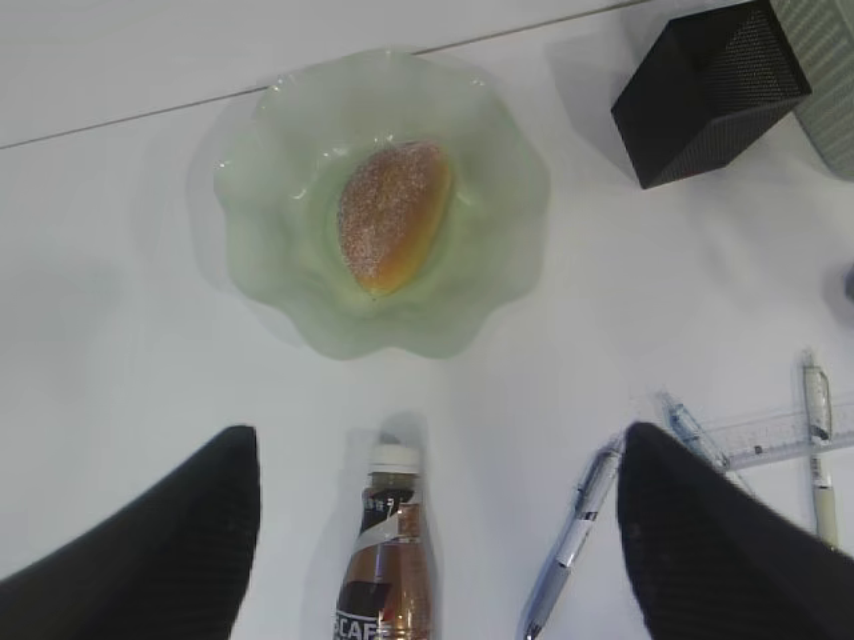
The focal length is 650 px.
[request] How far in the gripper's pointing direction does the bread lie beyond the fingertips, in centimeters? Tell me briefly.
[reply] 30.1 cm.
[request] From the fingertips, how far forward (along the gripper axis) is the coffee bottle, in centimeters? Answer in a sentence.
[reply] The coffee bottle is 19.8 cm ahead.
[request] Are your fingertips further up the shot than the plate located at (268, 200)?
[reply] No.
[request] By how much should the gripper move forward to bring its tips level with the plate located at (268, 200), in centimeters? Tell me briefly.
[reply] Approx. 34.6 cm.
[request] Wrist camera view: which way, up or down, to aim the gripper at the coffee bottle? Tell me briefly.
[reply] Down, in the camera frame.
